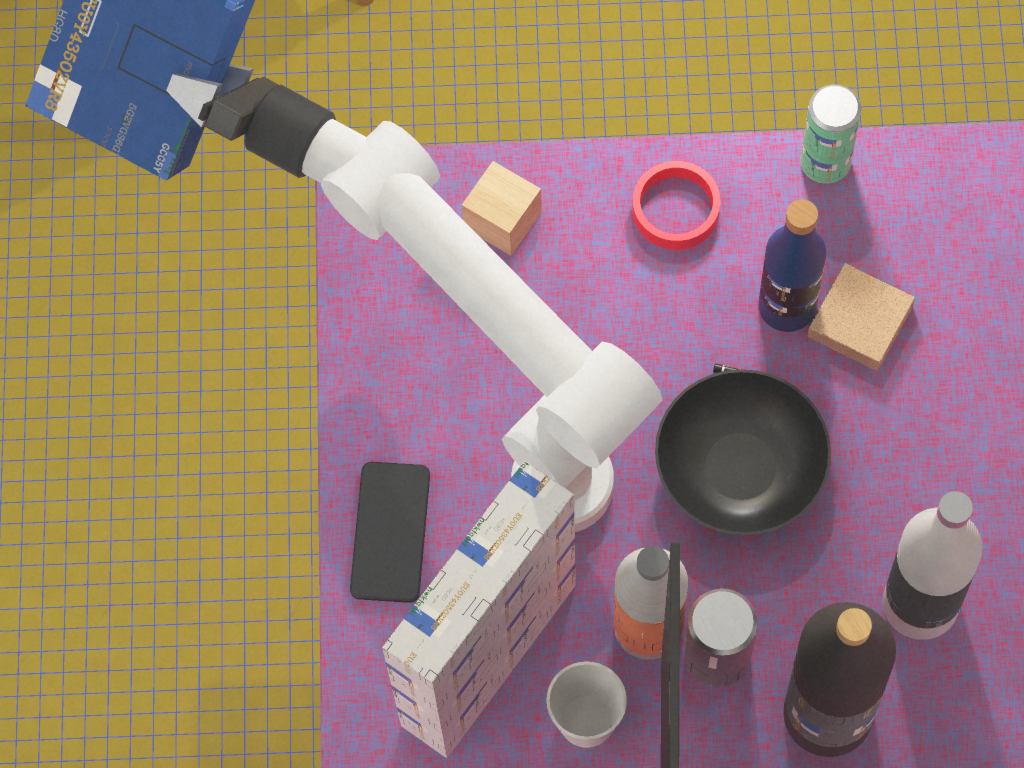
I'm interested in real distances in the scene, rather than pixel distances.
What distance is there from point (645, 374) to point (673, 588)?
234mm

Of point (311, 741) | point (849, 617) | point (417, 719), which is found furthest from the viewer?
point (311, 741)

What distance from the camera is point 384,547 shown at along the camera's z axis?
296.1 centimetres

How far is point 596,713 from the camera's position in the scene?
9.512 ft

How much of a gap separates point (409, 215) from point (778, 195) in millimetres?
494

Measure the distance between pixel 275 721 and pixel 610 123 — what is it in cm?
91.5

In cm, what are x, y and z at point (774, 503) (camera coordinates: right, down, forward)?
(26.4, 12.0, 296.7)

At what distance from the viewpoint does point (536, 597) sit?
2.811m

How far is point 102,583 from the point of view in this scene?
12.175 ft

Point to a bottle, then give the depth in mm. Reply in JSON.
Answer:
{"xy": [644, 601], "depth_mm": 2769}

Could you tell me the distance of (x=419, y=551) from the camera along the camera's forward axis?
2.959 m

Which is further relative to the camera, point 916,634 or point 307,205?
point 307,205

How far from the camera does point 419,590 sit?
2946mm

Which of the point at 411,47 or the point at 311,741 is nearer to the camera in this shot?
the point at 311,741

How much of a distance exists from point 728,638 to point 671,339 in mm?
377

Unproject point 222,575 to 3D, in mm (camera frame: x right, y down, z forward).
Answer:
(-364, 241, 3711)

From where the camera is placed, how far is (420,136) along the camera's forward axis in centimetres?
392.1

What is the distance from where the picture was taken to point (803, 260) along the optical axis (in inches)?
113.86
